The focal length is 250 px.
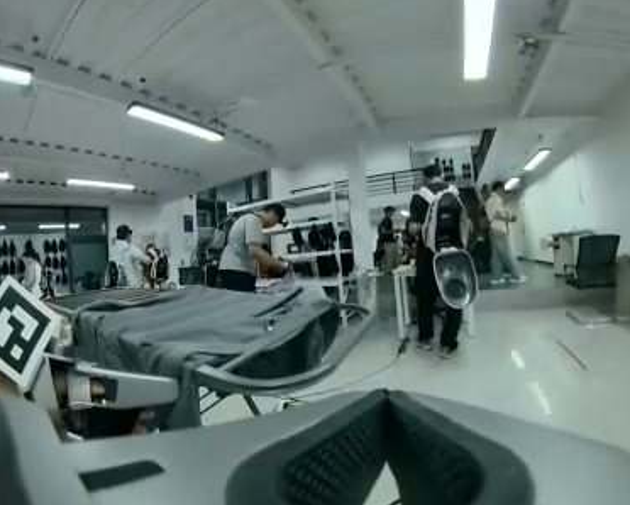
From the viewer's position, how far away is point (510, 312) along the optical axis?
2.56m

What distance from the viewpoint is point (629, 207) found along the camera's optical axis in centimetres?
152.6

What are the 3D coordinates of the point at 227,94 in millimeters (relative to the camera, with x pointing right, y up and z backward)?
(-1086, 1799, -2796)

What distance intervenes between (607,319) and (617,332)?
0.39 meters

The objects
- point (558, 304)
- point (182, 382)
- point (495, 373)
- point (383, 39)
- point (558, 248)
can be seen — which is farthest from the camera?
point (558, 248)

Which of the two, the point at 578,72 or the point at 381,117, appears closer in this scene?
the point at 578,72

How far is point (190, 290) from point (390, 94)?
10.129ft

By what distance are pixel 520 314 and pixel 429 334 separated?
1529 mm

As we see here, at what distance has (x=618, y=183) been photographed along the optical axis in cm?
167.3

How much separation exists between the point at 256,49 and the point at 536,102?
11.140ft

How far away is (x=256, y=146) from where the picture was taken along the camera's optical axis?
13.573 ft

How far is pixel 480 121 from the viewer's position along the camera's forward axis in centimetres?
277.9

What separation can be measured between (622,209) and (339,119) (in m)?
4.08

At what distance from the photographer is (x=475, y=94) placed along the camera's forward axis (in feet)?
8.21

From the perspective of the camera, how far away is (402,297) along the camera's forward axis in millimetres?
2525

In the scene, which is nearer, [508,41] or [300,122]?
[508,41]

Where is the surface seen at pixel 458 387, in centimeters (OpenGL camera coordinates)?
(91.3, -92.1, -138.3)

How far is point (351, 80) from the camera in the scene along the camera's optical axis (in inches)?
98.33

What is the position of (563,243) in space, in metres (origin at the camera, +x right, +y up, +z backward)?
(3.999, 0.220, -2.887)

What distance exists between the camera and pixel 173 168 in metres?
4.89

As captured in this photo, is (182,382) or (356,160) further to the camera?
(356,160)

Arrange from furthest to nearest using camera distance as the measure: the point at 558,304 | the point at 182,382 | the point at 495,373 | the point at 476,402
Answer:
the point at 558,304 > the point at 495,373 > the point at 476,402 > the point at 182,382

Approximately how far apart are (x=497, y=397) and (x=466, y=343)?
0.97 metres
